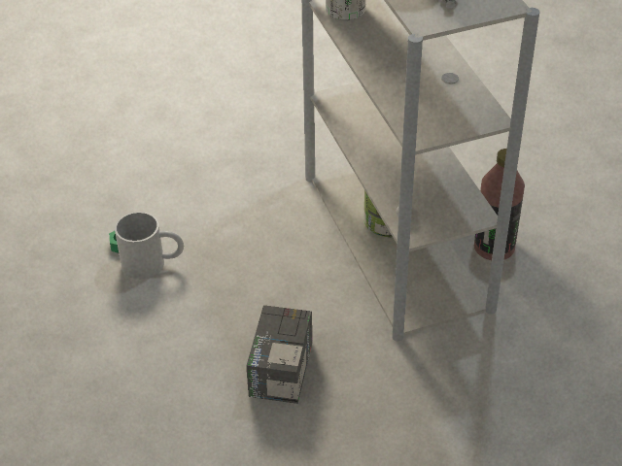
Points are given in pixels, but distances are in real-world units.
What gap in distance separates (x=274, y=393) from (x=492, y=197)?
0.458 metres

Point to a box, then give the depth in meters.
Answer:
(280,354), 1.678 meters

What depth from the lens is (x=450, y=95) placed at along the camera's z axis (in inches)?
63.88

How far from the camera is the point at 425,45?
1.709 m

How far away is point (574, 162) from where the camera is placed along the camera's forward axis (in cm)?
208.0

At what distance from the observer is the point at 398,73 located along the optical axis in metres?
1.661

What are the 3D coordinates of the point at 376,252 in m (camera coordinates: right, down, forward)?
(0.107, 0.033, 1.916)

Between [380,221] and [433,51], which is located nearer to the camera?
[433,51]

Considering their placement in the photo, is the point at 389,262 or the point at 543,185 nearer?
the point at 389,262

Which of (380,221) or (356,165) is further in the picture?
(380,221)

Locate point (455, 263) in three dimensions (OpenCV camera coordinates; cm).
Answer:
(23.4, 5.0, 189.6)

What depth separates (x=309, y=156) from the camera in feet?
6.601

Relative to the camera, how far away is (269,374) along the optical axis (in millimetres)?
1667

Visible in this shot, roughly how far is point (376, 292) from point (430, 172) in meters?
0.214

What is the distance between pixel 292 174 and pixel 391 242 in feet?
0.804

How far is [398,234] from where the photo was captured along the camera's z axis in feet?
5.358

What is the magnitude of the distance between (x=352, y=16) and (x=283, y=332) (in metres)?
0.481

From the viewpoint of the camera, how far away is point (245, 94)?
7.332 ft
